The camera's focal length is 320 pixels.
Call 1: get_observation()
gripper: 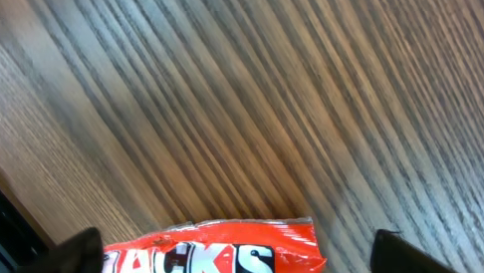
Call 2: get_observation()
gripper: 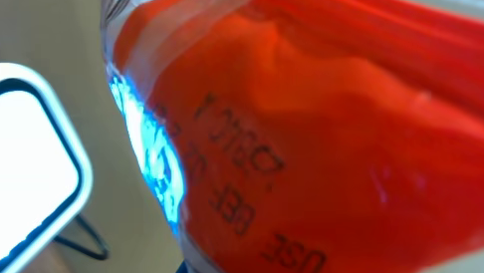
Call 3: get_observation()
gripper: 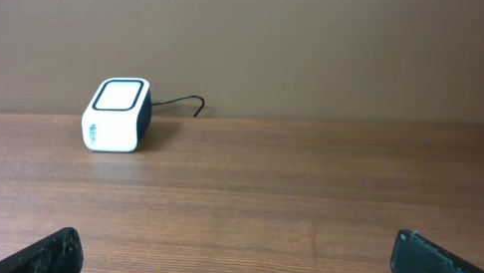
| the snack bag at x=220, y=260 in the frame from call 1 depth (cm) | 12.1 |
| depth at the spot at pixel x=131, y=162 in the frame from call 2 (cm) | 24.9 |
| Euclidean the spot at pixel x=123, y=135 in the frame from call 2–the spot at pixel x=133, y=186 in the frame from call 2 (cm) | 4.7 |
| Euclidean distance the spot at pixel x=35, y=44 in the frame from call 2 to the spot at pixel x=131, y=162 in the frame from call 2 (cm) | 10.4 |
